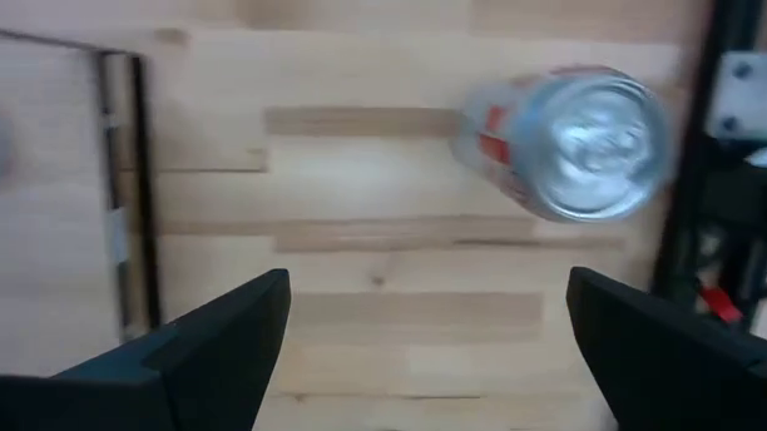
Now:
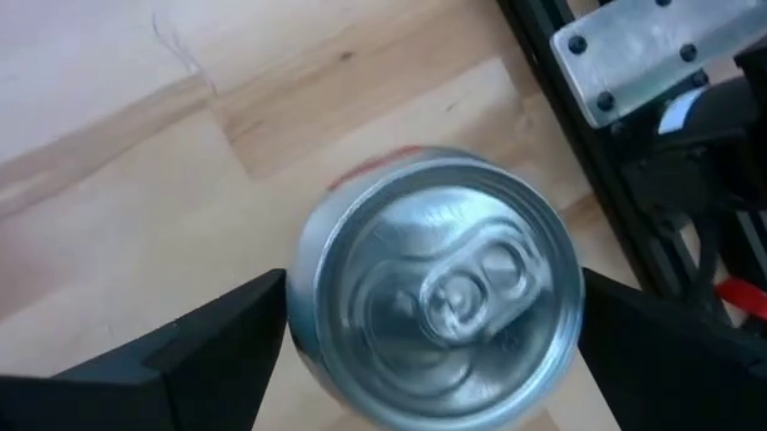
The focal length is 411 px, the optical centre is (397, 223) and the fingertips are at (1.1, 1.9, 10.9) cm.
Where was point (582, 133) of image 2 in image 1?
[697, 135]
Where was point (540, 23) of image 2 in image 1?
[729, 37]
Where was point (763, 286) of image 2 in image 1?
[733, 302]
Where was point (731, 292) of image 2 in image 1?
[709, 294]
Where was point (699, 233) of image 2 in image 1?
[719, 247]
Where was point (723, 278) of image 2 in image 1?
[711, 286]
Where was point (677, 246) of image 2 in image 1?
[700, 242]
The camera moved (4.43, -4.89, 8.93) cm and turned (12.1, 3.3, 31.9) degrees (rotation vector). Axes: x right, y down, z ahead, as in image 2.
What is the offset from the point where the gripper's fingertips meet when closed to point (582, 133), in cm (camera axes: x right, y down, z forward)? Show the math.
In image 1: (697, 135)
Lens distortion: small, but the shift is too small to rely on once the turn is undone
Depth by eye ~ 21.1 cm
Right of the camera = (x - centre x) * depth / focal length = (582 - 397) * 21.1 / 411 = 9.5 cm
Down from the camera = (y - centre y) * depth / focal length = (133 - 223) * 21.1 / 411 = -4.6 cm
From the fingertips = (right, down, depth) - fingertips = (9.5, -4.6, 21.1) - (1.1, 1.9, 10.9) = (8.4, -6.5, 10.2) cm
Between the fingers? no
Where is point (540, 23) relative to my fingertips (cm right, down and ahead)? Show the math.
In image 1: (729, 37)
Lens distortion: small, but the shift is too small to rely on once the turn is undone
Depth by eye ~ 20.6 cm
Right of the camera ~ 7.3 cm
Down from the camera ~ -10.2 cm
From the fingertips = (right, down, depth) - fingertips = (7.3, -10.2, 20.6) - (1.1, 1.9, 10.9) = (6.2, -12.1, 9.7) cm
Between the fingers? no
